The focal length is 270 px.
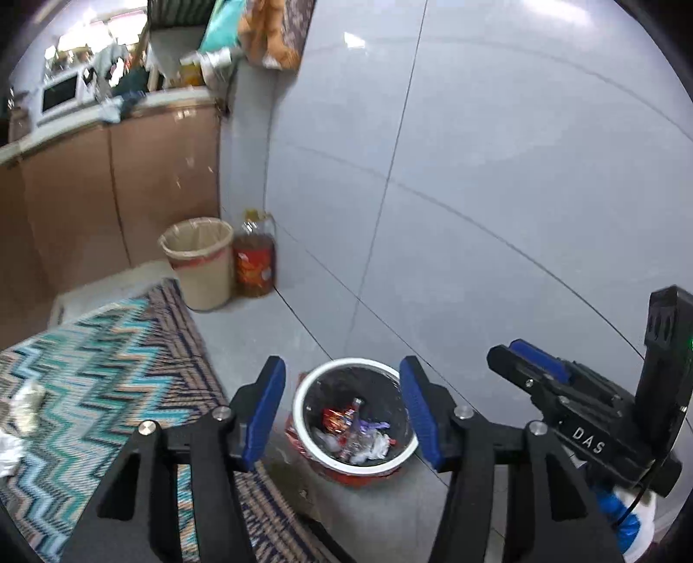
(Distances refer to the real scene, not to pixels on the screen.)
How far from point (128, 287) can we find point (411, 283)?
1.113m

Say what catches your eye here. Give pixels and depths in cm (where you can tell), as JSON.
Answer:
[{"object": "red wrapper", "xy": [336, 418], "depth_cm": 55.3}, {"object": "zigzag cloth", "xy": [108, 360]}, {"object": "bin", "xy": [303, 390], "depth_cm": 47.4}, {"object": "oil bottle", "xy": [254, 264], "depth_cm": 94.5}]

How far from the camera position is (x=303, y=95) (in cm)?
59.5

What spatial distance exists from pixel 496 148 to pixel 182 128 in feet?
3.310

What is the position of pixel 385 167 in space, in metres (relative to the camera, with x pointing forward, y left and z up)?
(0.469, -0.081, 0.240)

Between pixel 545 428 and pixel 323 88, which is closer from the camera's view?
pixel 545 428

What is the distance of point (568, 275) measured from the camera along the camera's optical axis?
0.263 meters

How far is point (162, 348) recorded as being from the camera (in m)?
0.251

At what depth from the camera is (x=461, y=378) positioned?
1.515ft

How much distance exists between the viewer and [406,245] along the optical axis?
49.0 cm

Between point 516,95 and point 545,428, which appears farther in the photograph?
point 516,95

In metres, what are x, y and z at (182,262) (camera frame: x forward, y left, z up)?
(0.743, 0.519, 0.096)

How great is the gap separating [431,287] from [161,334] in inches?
17.21

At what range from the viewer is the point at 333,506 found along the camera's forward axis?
479mm

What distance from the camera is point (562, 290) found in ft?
0.899

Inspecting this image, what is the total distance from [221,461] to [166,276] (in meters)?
1.175

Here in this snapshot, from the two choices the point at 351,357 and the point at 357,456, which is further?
the point at 351,357

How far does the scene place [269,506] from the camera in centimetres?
15.7
